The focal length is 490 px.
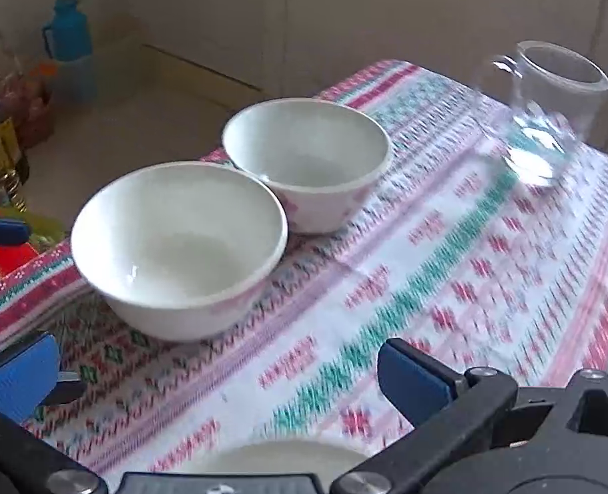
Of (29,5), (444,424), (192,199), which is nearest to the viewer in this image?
(444,424)

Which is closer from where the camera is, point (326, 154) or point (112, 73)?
point (326, 154)

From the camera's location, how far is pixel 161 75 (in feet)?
5.26

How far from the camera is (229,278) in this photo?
0.28 metres

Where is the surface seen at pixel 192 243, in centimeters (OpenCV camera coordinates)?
(-6.7, -0.2, 29.5)

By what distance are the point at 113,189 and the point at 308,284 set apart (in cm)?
12.9

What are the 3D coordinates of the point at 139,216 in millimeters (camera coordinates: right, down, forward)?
(-97, -18, 283)

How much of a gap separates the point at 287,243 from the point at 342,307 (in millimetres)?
60

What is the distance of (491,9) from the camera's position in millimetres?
854

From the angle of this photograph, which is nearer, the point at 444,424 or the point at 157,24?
the point at 444,424

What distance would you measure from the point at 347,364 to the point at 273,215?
8.9cm

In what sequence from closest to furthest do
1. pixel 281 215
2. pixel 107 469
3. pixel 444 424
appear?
pixel 444 424, pixel 107 469, pixel 281 215

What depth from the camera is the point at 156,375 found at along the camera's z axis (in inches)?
9.67

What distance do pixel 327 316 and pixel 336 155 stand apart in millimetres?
127

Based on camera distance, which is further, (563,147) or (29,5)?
(29,5)

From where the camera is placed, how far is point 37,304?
270 millimetres

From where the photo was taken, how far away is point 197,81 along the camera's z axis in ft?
5.02

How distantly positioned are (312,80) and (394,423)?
1.15 metres

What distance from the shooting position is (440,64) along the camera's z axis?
999mm

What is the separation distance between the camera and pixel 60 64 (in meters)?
1.35

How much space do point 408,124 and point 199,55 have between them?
1.23 m

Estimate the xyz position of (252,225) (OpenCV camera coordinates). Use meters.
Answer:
(-0.029, -0.012, 0.279)

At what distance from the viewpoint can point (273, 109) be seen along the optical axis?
13.74 inches
